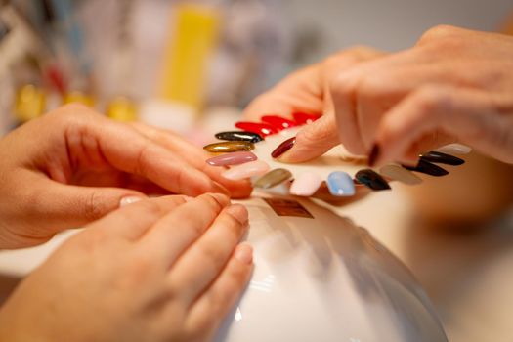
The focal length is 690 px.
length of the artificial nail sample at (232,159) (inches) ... 1.0
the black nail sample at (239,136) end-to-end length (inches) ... 1.0
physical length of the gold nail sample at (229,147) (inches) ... 1.0
